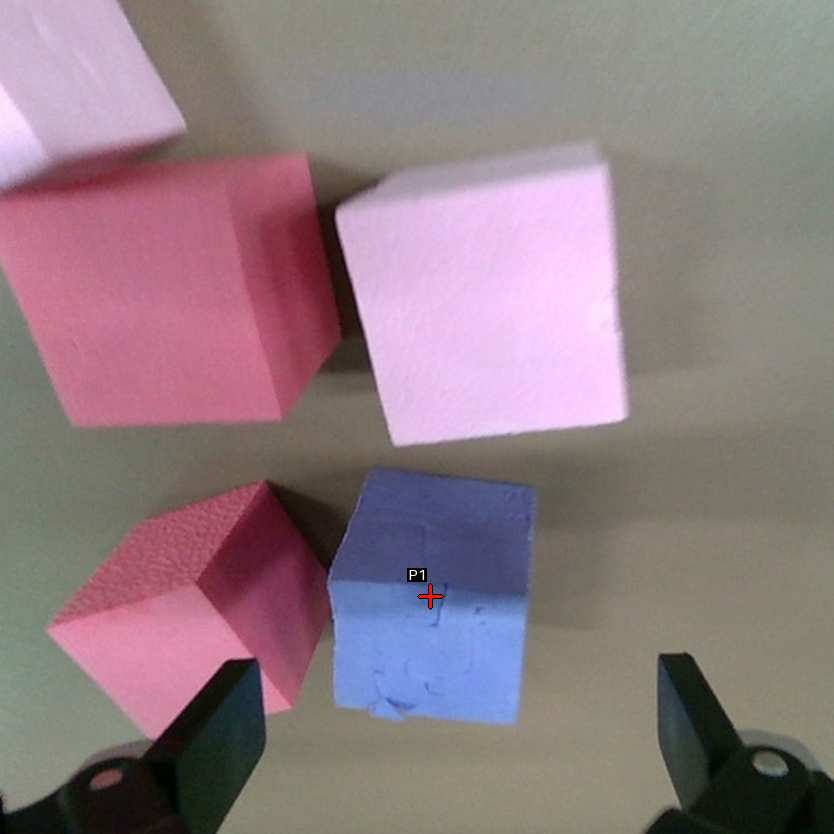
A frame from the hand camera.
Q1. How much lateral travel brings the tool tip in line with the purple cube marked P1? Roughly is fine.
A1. Left 1 cm

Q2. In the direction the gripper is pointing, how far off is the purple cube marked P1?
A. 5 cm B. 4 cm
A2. B. 4 cm

